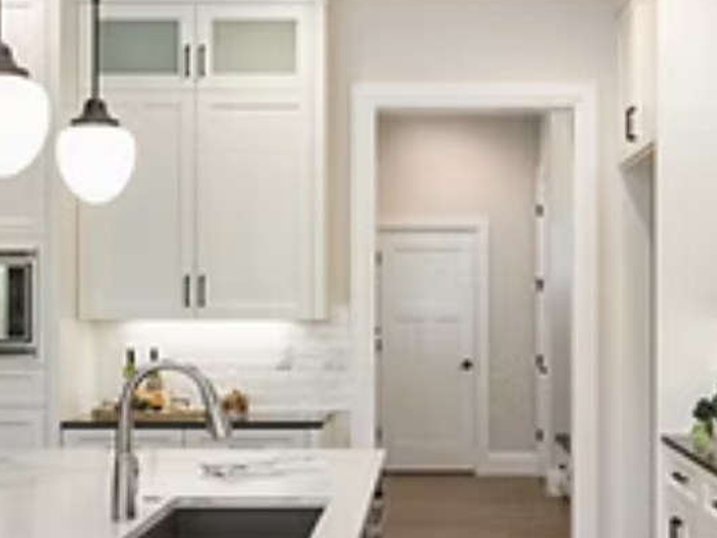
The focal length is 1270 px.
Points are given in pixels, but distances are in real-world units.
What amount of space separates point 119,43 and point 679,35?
97.9 inches

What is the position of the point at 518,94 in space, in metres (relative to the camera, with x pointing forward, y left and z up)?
(5.97, -0.76, 0.82)

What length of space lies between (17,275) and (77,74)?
0.96 meters

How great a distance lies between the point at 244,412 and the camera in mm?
5644

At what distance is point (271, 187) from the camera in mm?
5739

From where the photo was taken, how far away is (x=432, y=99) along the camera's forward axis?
19.6 feet

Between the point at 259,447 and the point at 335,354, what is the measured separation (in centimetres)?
89

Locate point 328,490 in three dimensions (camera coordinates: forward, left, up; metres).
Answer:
(3.32, 0.08, -0.59)

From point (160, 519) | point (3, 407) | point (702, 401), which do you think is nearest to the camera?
point (160, 519)

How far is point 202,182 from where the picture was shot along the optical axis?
574 centimetres

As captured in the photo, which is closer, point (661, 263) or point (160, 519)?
point (160, 519)

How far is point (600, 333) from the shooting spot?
5.86 metres

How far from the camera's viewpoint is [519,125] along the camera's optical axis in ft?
34.0

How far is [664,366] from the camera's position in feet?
15.8

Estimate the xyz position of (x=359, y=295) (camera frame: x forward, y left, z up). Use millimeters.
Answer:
(5949, -14, -127)

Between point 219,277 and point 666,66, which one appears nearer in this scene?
point 666,66

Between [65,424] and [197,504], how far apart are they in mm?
2400

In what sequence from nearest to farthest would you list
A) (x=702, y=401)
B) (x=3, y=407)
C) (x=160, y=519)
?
(x=160, y=519) → (x=702, y=401) → (x=3, y=407)

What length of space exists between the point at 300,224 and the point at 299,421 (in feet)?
2.91

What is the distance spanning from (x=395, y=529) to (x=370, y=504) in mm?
4540

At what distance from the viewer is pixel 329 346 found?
604cm

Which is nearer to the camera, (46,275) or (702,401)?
(702,401)

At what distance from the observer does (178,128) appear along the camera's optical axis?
575 cm
